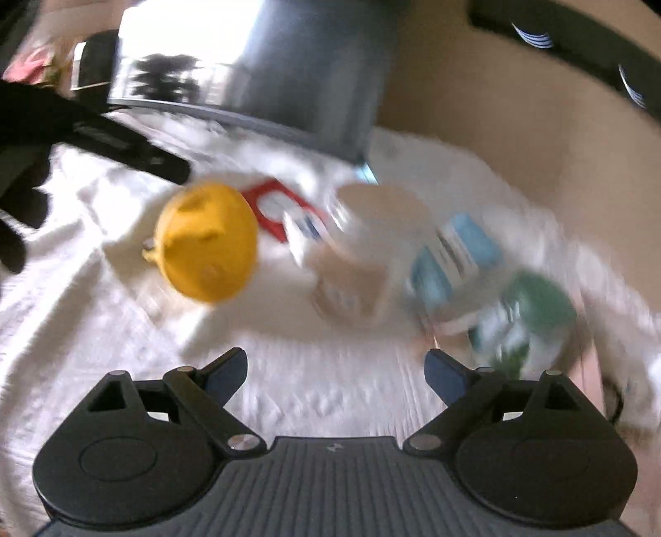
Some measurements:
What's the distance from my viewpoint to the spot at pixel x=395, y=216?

0.195 m, roughly.

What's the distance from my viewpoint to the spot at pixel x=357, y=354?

0.225 m, roughly.

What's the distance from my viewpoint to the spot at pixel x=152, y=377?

0.170 m, roughly.

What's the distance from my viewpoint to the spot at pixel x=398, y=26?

0.225 m, roughly.

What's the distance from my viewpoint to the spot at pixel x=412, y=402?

0.200 m, roughly.

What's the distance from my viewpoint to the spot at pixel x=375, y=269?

0.212 m, roughly.

